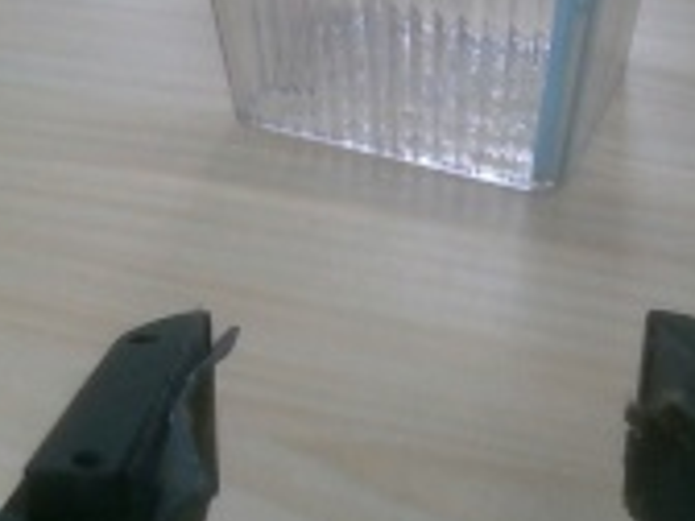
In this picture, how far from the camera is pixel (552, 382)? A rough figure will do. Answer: 7 in, roughly.
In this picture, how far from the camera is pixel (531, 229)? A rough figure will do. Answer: 9 in, roughly.
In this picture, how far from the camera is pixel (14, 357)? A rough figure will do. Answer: 8 in, roughly.
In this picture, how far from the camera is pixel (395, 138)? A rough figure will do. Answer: 10 in, roughly.
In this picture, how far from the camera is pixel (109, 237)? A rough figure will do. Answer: 9 in, roughly.
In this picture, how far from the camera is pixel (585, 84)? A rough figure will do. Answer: 8 in, roughly.
